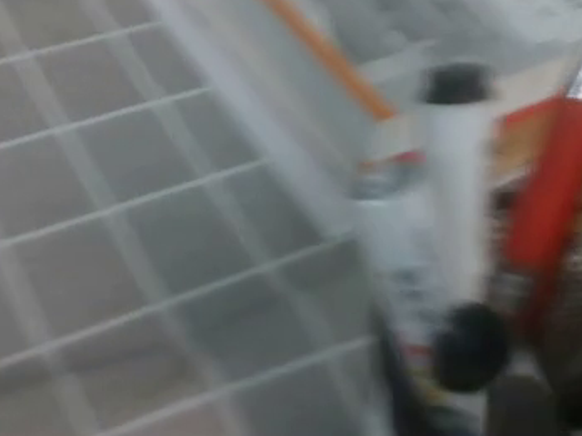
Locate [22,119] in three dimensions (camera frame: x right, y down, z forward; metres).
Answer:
(-0.103, -0.038, 0.399)

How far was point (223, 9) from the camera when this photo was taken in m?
0.425

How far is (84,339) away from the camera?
0.326 meters

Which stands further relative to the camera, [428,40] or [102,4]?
[102,4]

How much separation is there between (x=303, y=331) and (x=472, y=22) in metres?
0.141

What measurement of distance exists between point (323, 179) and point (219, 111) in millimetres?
56

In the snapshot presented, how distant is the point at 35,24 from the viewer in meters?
0.441

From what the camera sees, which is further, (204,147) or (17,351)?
(204,147)

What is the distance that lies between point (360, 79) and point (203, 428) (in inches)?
5.30

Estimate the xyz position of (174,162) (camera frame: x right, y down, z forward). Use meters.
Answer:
(-0.044, -0.021, 0.386)

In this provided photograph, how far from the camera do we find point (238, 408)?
1.018 ft

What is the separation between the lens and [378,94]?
0.354m

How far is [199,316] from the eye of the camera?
335mm

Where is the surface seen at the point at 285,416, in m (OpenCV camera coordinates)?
(-0.002, 0.061, 0.309)

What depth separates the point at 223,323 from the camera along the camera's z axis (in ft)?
1.094

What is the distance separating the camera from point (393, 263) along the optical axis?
0.180m

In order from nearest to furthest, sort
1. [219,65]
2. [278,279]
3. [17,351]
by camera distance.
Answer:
1. [17,351]
2. [278,279]
3. [219,65]

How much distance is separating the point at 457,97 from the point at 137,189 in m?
0.202

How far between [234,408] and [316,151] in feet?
0.399

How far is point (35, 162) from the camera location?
382 mm

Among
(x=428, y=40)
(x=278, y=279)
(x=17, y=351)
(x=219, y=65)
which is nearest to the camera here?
(x=17, y=351)

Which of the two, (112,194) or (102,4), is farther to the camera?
(102,4)

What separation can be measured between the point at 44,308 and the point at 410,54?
6.21 inches
